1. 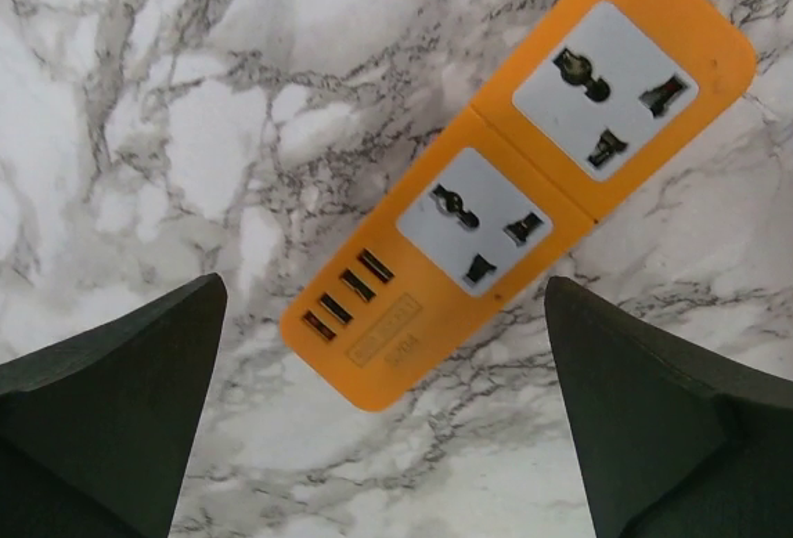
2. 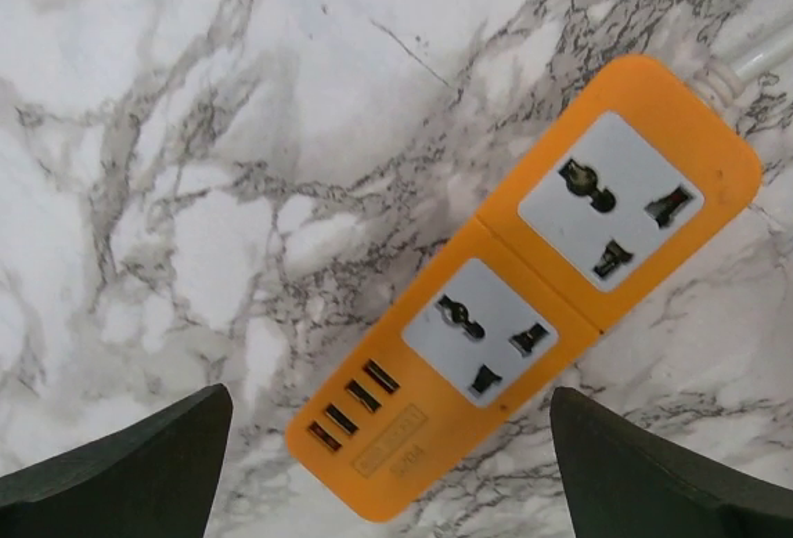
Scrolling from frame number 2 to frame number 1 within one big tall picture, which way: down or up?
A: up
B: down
B
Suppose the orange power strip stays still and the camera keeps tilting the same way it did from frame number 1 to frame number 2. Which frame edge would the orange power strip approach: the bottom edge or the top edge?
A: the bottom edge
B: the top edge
A
